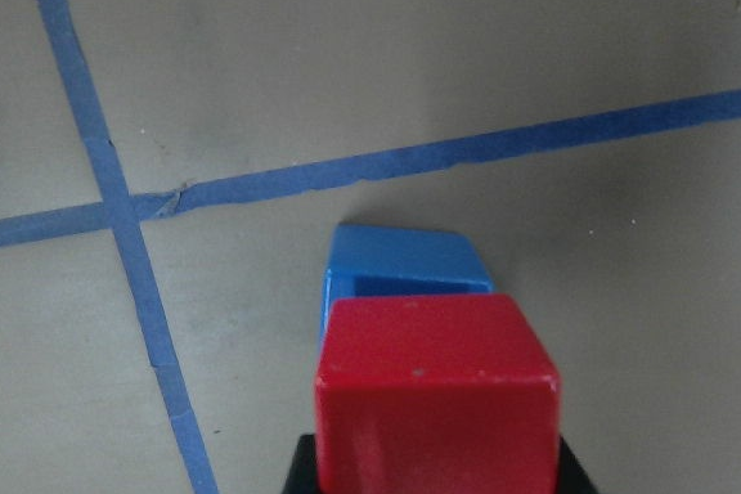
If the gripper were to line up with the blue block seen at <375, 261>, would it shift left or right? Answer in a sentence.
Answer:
With the gripper as reference, the blue block seen at <375, 261> sits to the left.
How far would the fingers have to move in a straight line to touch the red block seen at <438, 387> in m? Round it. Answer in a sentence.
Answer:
Right now, the red block seen at <438, 387> is 0.05m from the gripper tips.
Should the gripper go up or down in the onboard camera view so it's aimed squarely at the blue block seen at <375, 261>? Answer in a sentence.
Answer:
As shown by the wrist cam, the gripper reaches the blue block seen at <375, 261> in aim by moving up.
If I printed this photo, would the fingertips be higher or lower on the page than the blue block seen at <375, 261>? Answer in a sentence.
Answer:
The fingertips are lower in the photo.
